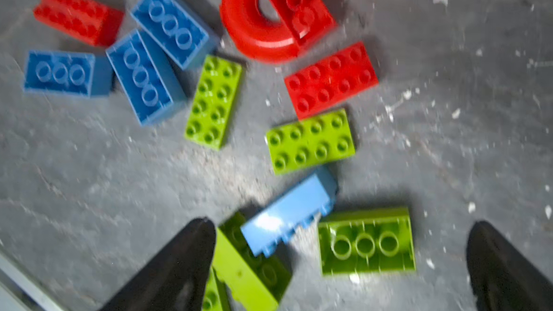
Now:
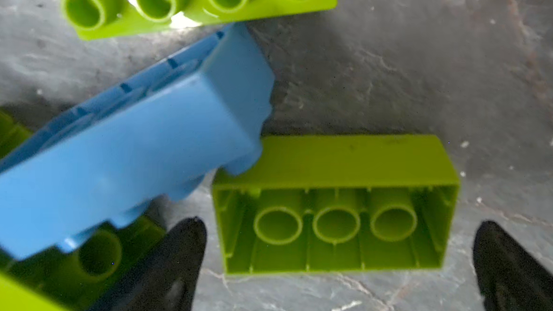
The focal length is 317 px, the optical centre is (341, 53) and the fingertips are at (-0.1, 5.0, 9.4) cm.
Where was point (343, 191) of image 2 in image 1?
[366, 226]
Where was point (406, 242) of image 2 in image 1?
[396, 255]
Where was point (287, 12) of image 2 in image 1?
[339, 157]
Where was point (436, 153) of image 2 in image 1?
[405, 211]
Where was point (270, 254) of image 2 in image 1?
[339, 264]
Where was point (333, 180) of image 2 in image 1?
[362, 220]
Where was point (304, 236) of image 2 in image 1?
[353, 253]
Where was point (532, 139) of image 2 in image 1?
[458, 209]
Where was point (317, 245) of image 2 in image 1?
[358, 258]
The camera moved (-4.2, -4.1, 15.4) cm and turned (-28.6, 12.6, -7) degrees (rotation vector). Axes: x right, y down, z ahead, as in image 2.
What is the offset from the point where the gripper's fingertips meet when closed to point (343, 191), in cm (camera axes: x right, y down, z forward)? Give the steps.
Match in image 1: (366, 226)
Lens distortion: small, but non-square pixels can throw off triangulation
Estimated depth ≈ 8.8 cm
Right of the camera ≈ 0.1 cm
Down from the camera ≈ 3.6 cm
From the fingertips = (right, down, depth) - fingertips = (0.1, 3.6, 8.8) - (-0.1, 5.0, 9.4) = (0.2, -1.4, -0.6) cm
Between the fingers? maybe
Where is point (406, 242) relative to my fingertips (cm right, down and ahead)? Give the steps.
Match in image 1: (396, 255)
Lens distortion: small
Corrected for the turn = (396, 255) rotated by (28.6, -12.6, 7) degrees = (309, 74)
Disparity in y = 74 - 242 = -168 px
Pixels from centre = 74 - 53 = 21 px
Depth = (focal length * move down - pixels from centre * move ahead) / disparity = (317 * (-4.1) - 21 * 15.4) / (-168) = (-1299.7 - 323.4) / (-168) = -1623.1 / (-168) = 9.7 cm
Right of the camera ≈ 2.0 cm
Down from the camera ≈ 5.4 cm
From the fingertips = (right, down, depth) - fingertips = (2.0, 5.4, 9.7) - (-0.1, 5.0, 9.4) = (2.1, 0.4, 0.3) cm
Between the fingers? maybe
